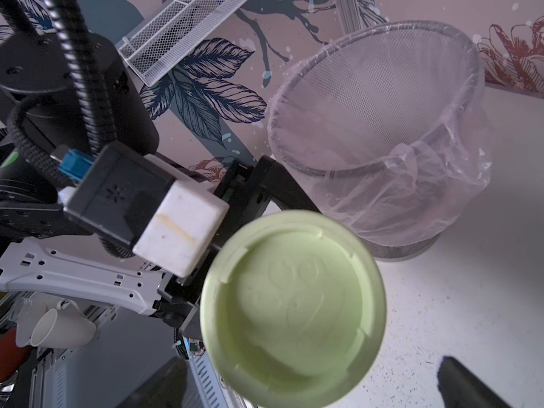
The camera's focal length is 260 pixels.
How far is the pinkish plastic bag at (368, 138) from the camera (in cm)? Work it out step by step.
Physical span ≈ 22.5 cm
Endpoints: (271, 148), (489, 126)
Span in the image = sqrt((489 - 271)^2 + (148 - 126)^2) = 219 px
Distance from the camera = focal length * physical span / span in the image = 260 * 22.5 / 219 = 26.7 cm
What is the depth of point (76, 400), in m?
0.609
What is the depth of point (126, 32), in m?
0.503
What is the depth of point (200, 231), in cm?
9.7
